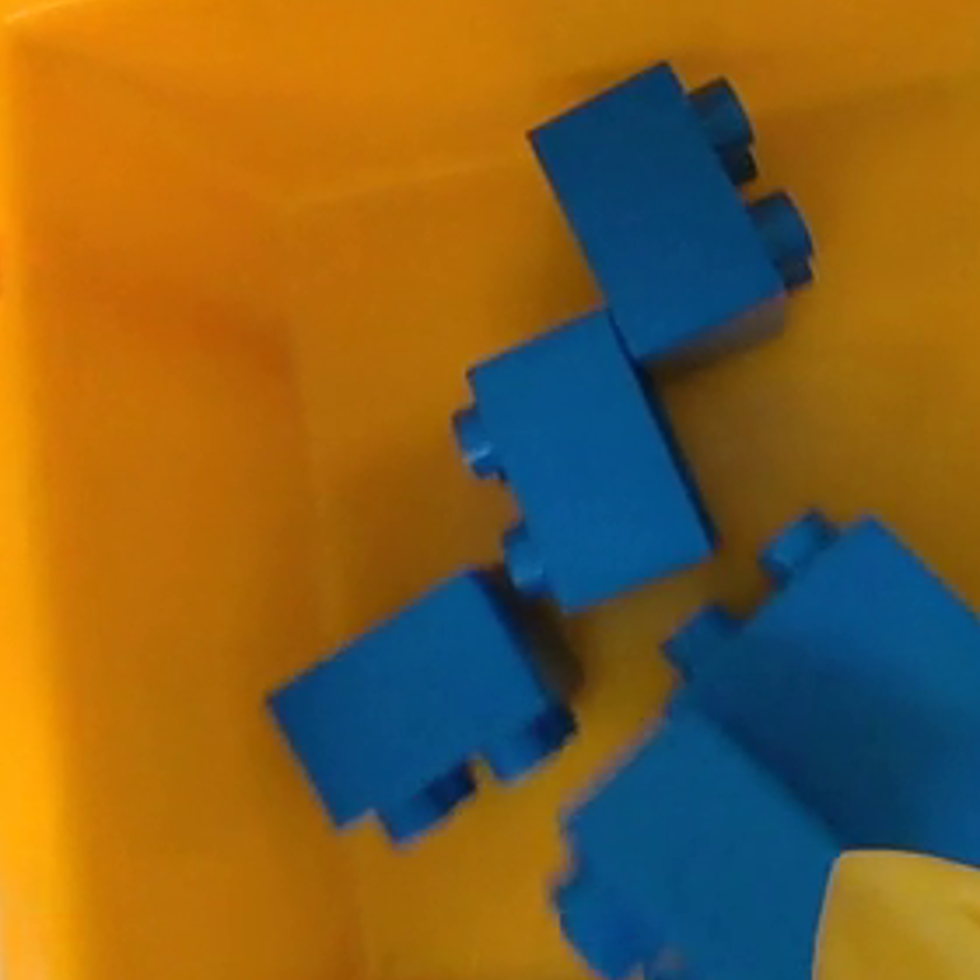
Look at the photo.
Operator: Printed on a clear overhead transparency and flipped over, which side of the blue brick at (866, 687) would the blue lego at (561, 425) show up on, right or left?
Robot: right
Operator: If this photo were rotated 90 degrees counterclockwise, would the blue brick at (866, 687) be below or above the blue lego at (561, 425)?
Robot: above
